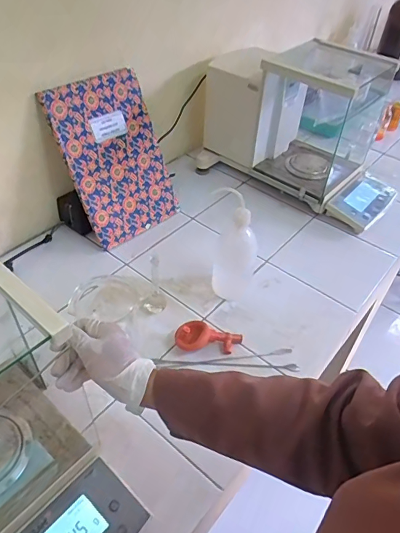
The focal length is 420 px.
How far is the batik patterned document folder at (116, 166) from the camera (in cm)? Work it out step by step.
Edges: (81, 79), (145, 230)
Real size ≈ 33.6 cm
Size in pixels = sqrt((145 - 81)^2 + (230 - 79)^2) = 164 px
Depth = focal length * real size / size in pixels = 420 * 33.6 / 164 = 86.0 cm
